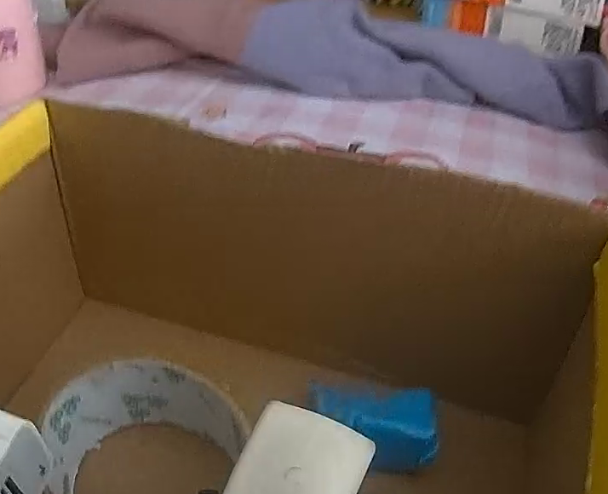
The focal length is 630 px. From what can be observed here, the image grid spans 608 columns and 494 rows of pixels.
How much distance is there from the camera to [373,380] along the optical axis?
0.907 ft

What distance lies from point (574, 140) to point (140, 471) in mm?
418

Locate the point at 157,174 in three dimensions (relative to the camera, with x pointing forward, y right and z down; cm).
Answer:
(25.1, -5.8, -3.0)

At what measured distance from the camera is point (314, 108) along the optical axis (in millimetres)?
495

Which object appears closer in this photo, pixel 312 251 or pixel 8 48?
pixel 312 251

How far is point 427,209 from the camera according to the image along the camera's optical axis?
0.22 m

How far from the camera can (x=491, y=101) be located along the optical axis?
20.01 inches

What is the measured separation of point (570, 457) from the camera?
172 mm

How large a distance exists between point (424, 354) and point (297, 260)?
0.07m

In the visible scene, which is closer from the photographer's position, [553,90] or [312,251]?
[312,251]

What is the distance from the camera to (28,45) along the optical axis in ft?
1.64

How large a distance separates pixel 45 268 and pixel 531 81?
40.6cm

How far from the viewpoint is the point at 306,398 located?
27.2 centimetres

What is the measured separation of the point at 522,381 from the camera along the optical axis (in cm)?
24.4

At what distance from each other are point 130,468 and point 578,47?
1.628 ft

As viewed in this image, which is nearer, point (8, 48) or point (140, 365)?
point (140, 365)

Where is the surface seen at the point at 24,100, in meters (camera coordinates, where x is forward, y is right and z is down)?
(0.511, -0.239, -0.135)

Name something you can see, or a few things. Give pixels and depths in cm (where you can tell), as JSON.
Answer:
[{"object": "open cardboard box", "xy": [295, 246], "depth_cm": 24.9}, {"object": "white block", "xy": [295, 493], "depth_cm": 11.7}, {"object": "blue packet", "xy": [378, 425]}]
